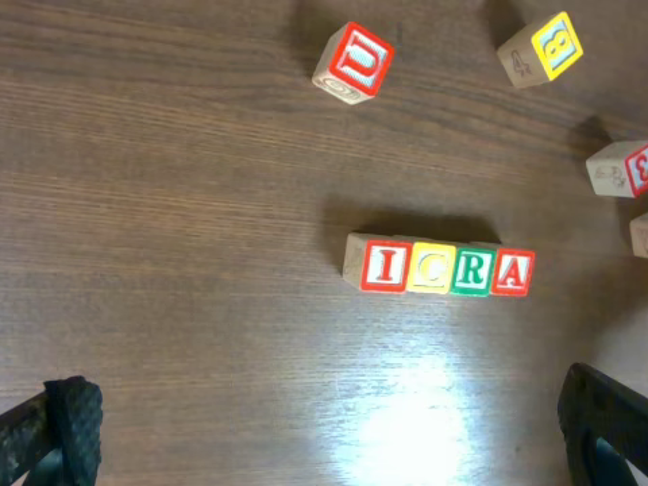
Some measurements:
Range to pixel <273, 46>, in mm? Approximately 247 mm.
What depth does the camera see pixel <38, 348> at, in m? Approximately 0.235 m.
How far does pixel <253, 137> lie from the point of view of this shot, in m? Approximately 0.252 m.
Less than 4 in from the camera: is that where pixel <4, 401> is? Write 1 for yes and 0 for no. 0
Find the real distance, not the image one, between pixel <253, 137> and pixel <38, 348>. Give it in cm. Approximately 16.6 cm.
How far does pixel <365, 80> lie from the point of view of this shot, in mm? Approximately 236 mm.
